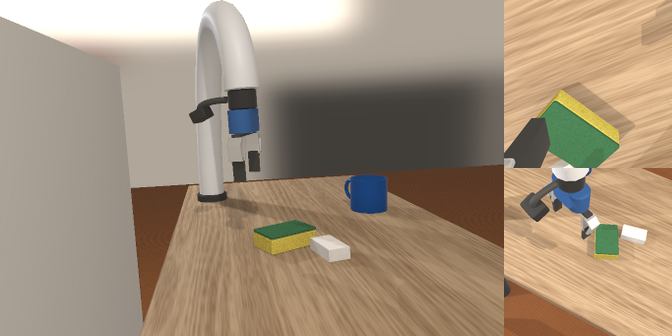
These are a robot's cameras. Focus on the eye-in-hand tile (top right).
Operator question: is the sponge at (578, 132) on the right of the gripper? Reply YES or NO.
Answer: NO
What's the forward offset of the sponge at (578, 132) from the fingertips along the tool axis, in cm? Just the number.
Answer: 9.4
